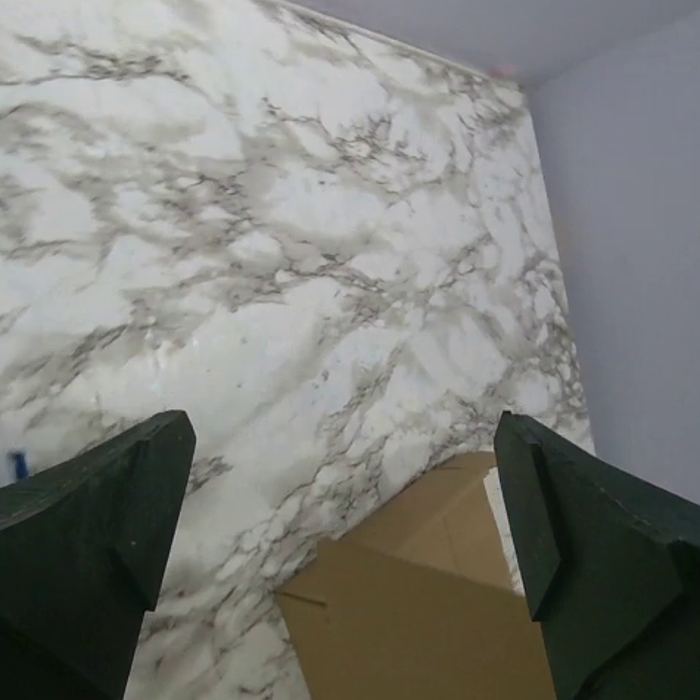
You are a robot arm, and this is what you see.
Q: Estimate the distance from the fingertips to the box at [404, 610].
A: Roughly 179 mm.
